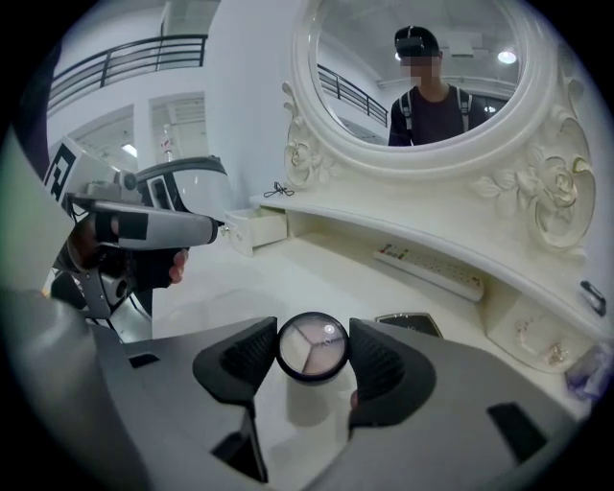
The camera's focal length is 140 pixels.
Query: i need the depth for the surface at (330, 310)
Result: 0.167 metres.
Query: Say whether the surface at (311, 228) sits closer to the lens than the surface at (342, 317) does.
Result: No.
Query: What's the 3D distance the surface at (330, 310) to the surface at (342, 317)?
Result: 0.017 metres.
Query: In this picture, how far from the camera is the surface at (314, 183)?
Result: 0.364 metres.
Query: Tell me the distance from the camera to the surface at (287, 154).
Result: 0.392 metres.
Query: what depth is the surface at (230, 286) at
Result: 0.208 metres.
Query: What's the distance from my viewpoint to the surface at (400, 273)?
Result: 0.215 metres.
